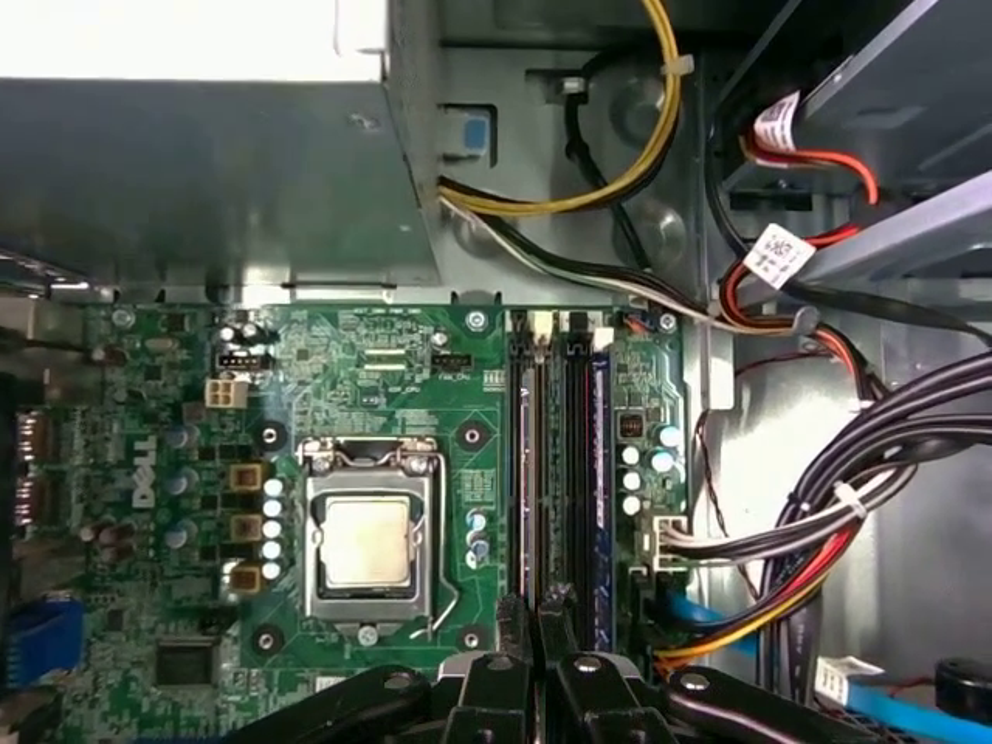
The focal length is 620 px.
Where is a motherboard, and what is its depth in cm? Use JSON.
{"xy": [298, 496], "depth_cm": 22.5}
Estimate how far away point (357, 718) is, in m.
0.089
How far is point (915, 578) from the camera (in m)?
0.250
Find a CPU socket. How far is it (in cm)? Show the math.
Position in the image: (369, 541)
Edge pixels: (371, 439), (371, 622)
Size in the image = 622 - 439 = 183 px
Physical size ≈ 6.6 cm
Distance = focal length · physical size / size in the image = 620 · 6.6 / 183 = 22.4 cm
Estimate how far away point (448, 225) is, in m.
0.244
